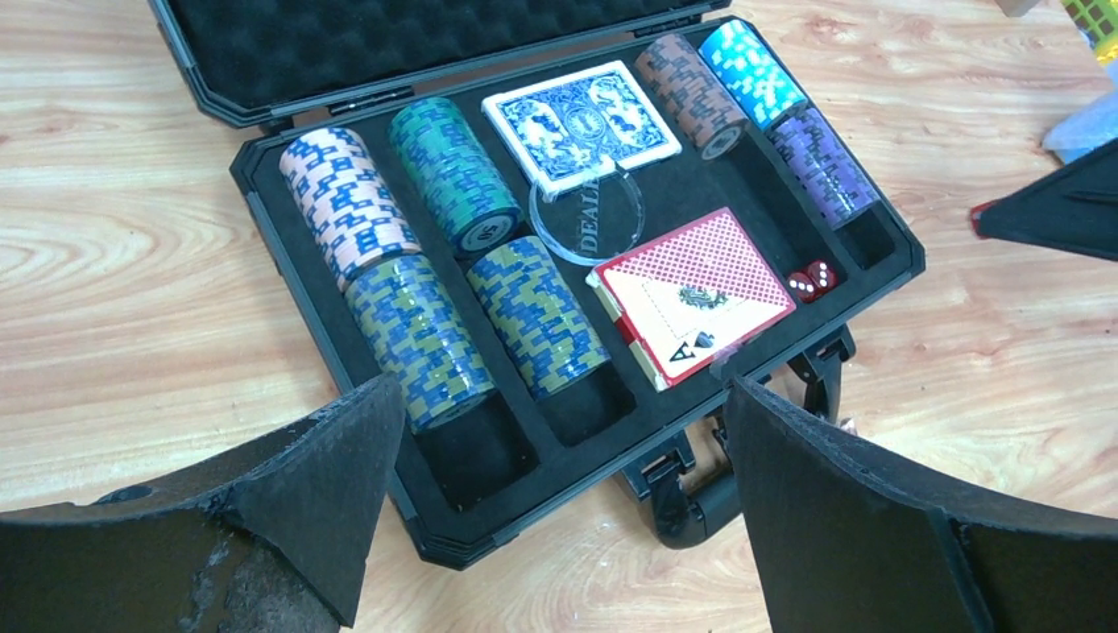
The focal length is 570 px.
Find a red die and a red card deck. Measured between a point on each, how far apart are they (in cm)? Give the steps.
Red die: pixel (802, 284), depth ≈ 31.6 cm
Red card deck: pixel (692, 293), depth ≈ 27.7 cm
Offset in the image plane ≈ 7.0 cm
Depth offset = 31.6 - 27.7 = 3.9 cm
Straight-line distance = sqrt(offset in the image plane^2 + depth offset^2) = sqrt(7.0^2 + 3.9^2) = 8.0 cm
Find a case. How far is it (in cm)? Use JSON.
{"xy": [281, 58], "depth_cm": 26.8}
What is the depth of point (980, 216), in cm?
26.7
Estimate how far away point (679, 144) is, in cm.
31.3
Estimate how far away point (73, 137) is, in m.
0.286
